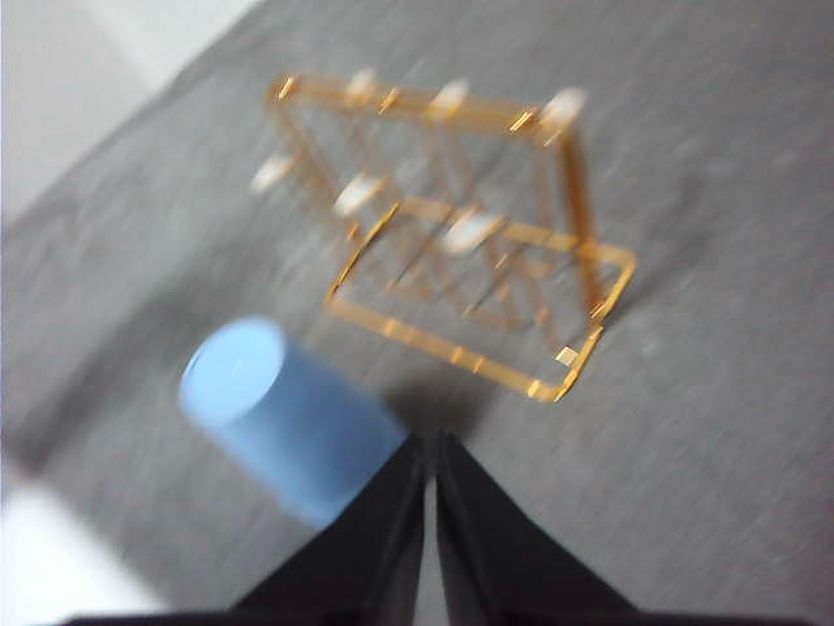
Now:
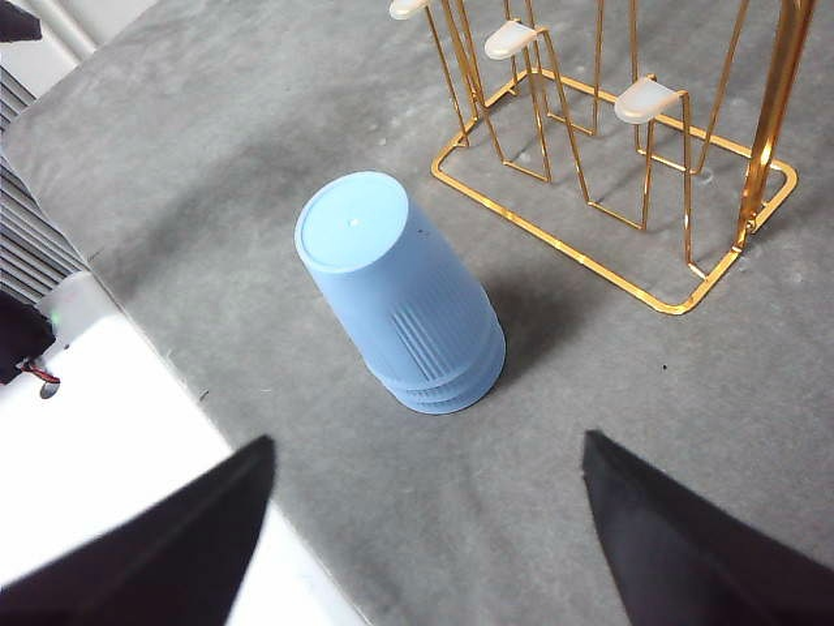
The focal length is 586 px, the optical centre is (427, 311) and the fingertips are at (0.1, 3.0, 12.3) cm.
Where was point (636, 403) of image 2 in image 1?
[537, 486]
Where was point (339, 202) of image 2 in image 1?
[220, 353]
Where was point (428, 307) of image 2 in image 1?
[324, 432]
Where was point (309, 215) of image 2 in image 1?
[194, 369]
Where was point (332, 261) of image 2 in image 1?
[219, 408]
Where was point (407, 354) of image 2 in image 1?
[314, 478]
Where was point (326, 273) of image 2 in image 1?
[217, 419]
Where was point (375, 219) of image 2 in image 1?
[253, 363]
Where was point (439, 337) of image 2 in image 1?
[342, 457]
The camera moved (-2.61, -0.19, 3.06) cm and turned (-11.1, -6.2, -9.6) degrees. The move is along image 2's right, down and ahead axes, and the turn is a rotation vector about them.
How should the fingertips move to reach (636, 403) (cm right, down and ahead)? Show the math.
In image 1: (537, 486)
Lens distortion: small
Corrected for the turn = (537, 486) rotated by (11.1, 6.2, 9.6) degrees = (577, 391)
Disparity in x = 577 − 636 = -59 px
Pixels from centre = 577 − 427 = 150 px
Depth = (focal length × move right − pixels from centre × move ahead) / disparity = (586 × (-2.61) − 150 × 3.06) / (-59) = (-1529.46 − 459) / (-59) = -1988.46 / (-59) = 33.7 cm
Right of the camera = (x − centre x) × depth / focal length = (636 − 427) × 33.7 / 586 = 12.0 cm
Down from the camera = (y − centre y) × depth / focal length = (403 − 311) × 33.7 / 586 = 5.3 cm
Offset = (right, down, depth) − fingertips = (12.0, 5.3, 33.7) − (0.1, 3.0, 12.3) = (11.9, 2.3, 21.4) cm
If I closed now, would that point be between the fingertips? no
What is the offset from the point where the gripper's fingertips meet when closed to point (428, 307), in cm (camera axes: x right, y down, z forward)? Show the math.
In image 1: (324, 432)
Lens distortion: small
Corrected for the turn = (324, 432) rotated by (11.1, 6.2, 9.6) degrees = (381, 303)
Disparity in x = 381 − 428 = -47 px
Pixels from centre = 381 − 427 = -46 px
Depth = (focal length × move right − pixels from centre × move ahead) / disparity = (586 × (-2.61) − (-46) × 3.06) / (-47) = (-1529.46 − (-140.76)) / (-47) = -1388.7 / (-47) = 29.5 cm
Right of the camera = (x − centre x) × depth / focal length = (428 − 427) × 29.5 / 586 = 0.1 cm
Down from the camera = (y − centre y) × depth / focal length = (307 − 311) × 29.5 / 586 = -0.2 cm
Offset = (right, down, depth) − fingertips = (0.1, -0.2, 29.5) − (0.1, 3.0, 12.3) = (0.0, -3.2, 17.2) cm
If I closed now, would that point be between the fingertips? no
